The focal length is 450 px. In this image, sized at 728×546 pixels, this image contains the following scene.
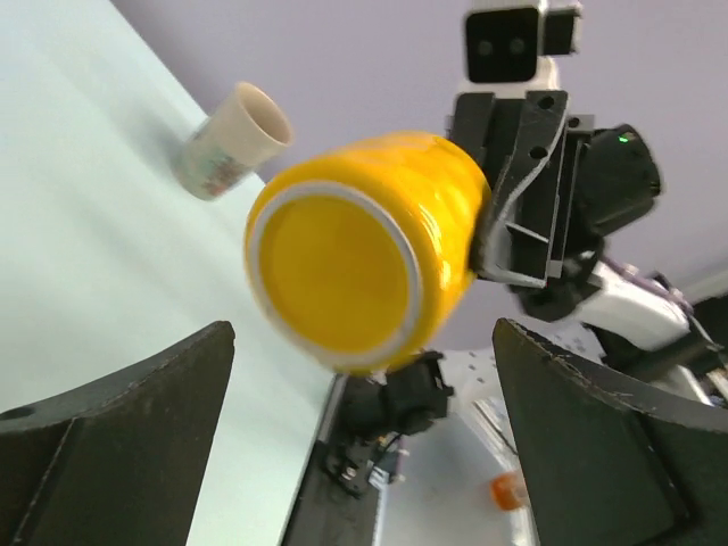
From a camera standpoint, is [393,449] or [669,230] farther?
[669,230]

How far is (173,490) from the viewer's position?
0.11 metres

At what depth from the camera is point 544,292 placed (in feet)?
1.14

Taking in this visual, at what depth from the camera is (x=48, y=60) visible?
489 mm

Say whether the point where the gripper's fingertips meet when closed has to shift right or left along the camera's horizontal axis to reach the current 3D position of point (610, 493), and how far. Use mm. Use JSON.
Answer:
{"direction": "right", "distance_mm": 43}

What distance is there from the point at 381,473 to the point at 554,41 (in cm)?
53.4

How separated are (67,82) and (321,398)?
18.79 inches

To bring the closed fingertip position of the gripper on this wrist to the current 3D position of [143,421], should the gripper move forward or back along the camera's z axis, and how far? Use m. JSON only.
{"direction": "back", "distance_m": 0.055}

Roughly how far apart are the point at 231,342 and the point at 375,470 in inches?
19.56

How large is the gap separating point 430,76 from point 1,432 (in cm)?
70.5

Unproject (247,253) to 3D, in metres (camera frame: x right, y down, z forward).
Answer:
(-0.046, -0.009, 0.171)

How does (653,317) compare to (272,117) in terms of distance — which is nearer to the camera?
(653,317)

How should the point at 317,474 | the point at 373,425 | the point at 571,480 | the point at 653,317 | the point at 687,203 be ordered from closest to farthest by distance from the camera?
the point at 571,480, the point at 653,317, the point at 317,474, the point at 373,425, the point at 687,203

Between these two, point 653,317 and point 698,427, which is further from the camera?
point 653,317

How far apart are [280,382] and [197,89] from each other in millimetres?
506

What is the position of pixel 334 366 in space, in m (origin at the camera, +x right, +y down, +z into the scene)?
(-0.013, 0.035, 0.170)

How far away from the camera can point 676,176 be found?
0.69 metres

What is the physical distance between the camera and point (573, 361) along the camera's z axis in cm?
10.1

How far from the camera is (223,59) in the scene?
2.291 ft

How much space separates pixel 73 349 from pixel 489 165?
34.8 cm

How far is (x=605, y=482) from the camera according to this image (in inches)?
2.95

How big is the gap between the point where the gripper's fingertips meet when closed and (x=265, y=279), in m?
0.05

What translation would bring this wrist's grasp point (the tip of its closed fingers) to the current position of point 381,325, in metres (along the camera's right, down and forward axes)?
(0.007, 0.000, 0.006)

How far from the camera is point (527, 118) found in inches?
8.73

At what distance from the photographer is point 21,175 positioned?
394 mm

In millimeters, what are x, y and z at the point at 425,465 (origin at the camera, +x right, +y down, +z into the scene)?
(92, 301, 703)

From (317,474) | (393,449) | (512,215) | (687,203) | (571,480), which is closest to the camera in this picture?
(571,480)
